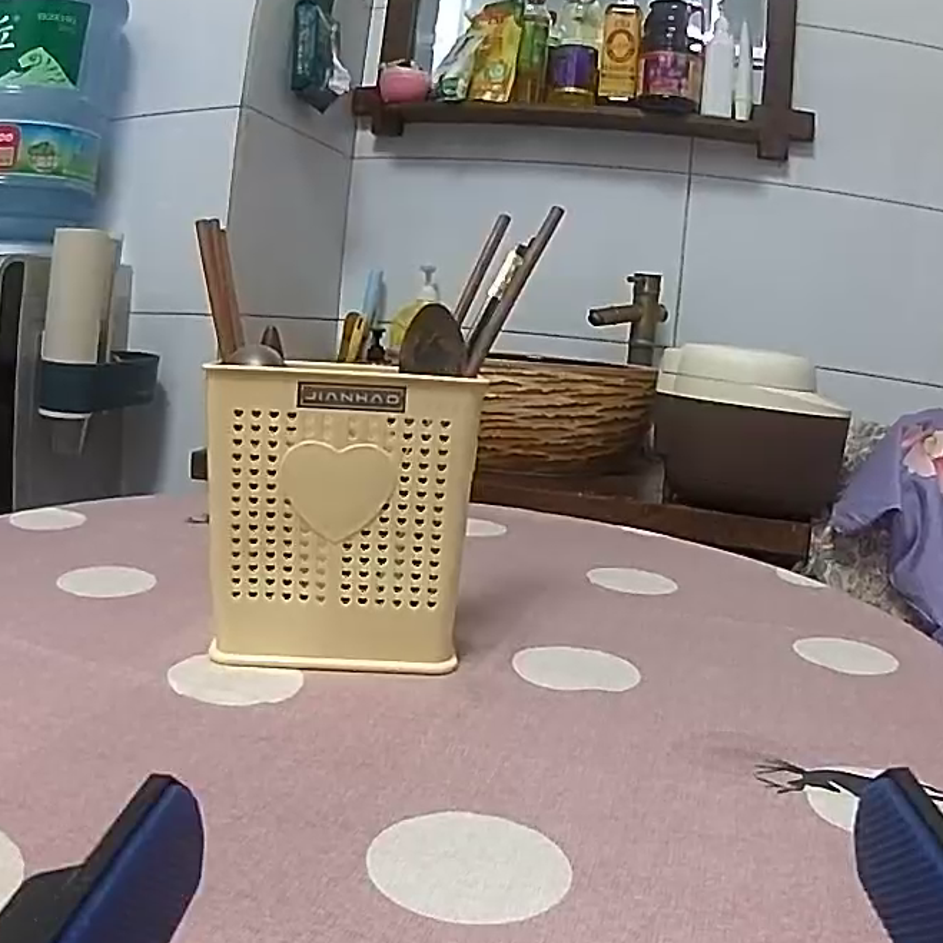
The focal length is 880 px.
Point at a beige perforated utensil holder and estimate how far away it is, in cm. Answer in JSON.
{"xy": [338, 474], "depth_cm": 42.6}
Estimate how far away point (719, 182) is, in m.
1.349
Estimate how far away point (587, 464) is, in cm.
112.1
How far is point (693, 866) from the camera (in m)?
0.301
